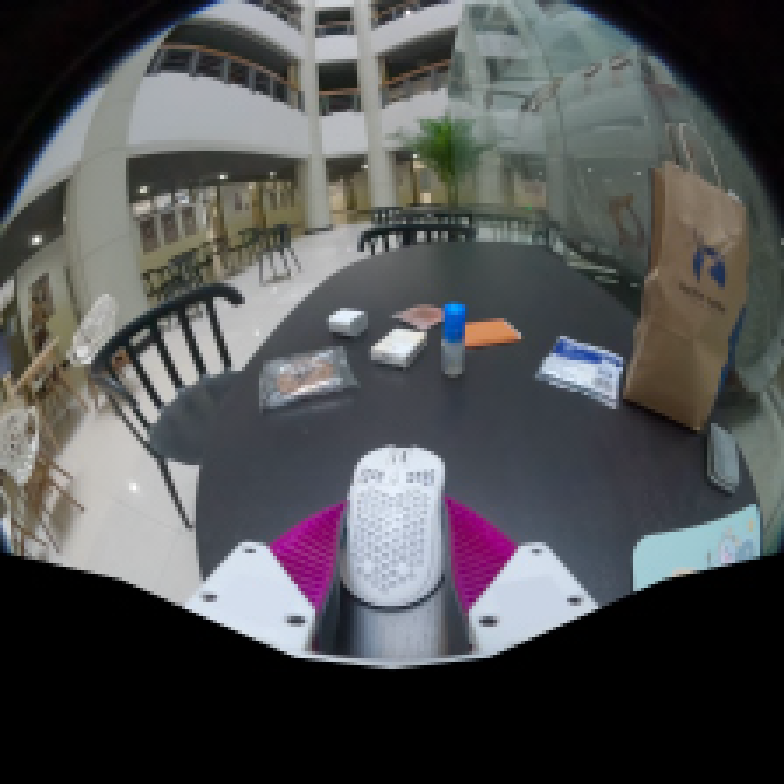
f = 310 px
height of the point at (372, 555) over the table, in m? 0.055 m
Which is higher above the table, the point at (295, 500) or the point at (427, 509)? the point at (427, 509)
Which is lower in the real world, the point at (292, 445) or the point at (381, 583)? the point at (292, 445)
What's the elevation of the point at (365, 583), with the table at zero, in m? 0.048 m
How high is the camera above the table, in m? 0.195 m
